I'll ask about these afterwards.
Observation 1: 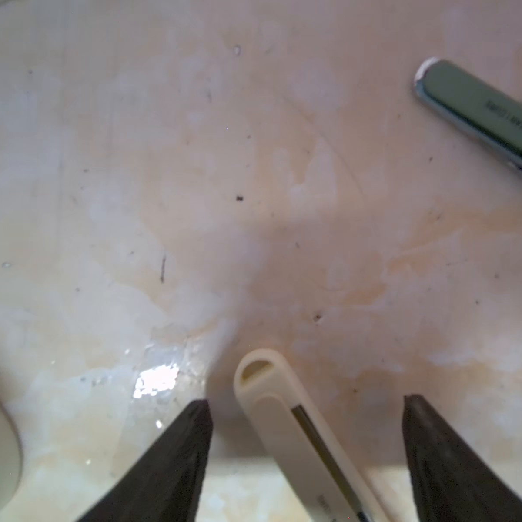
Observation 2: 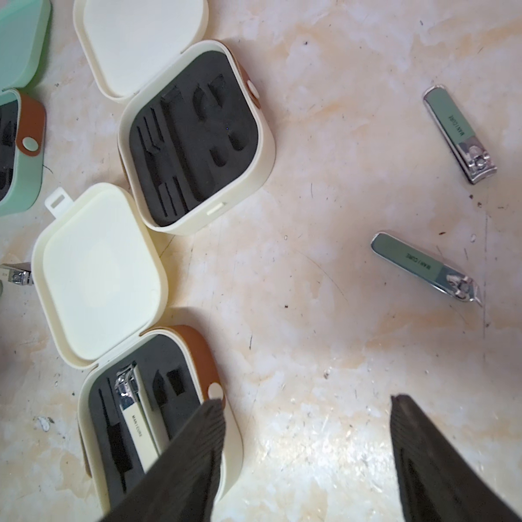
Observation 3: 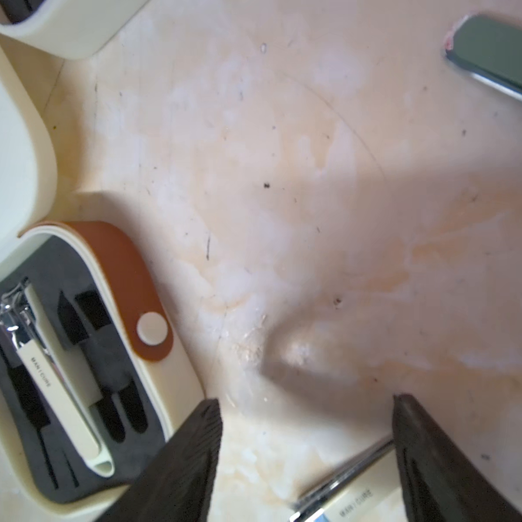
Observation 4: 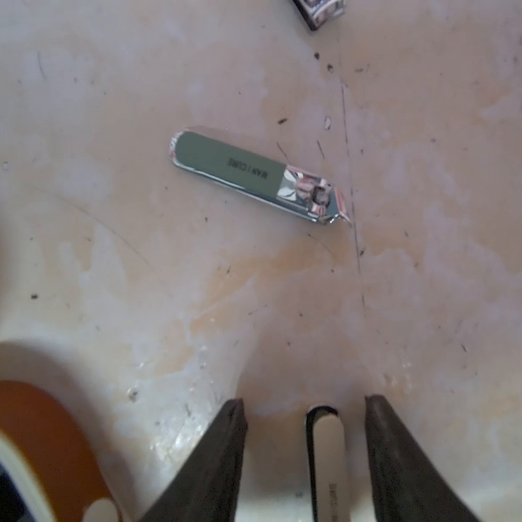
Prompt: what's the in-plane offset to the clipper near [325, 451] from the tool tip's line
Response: 0.8 cm right, 1.2 cm down

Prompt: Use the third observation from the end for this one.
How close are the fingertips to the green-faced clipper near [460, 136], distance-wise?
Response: About 15.5 cm

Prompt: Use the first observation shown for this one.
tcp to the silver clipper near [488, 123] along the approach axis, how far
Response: About 3.4 cm

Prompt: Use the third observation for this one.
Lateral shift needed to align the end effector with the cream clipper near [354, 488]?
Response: 1.9 cm right

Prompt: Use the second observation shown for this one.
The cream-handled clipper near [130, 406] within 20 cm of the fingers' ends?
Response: Yep

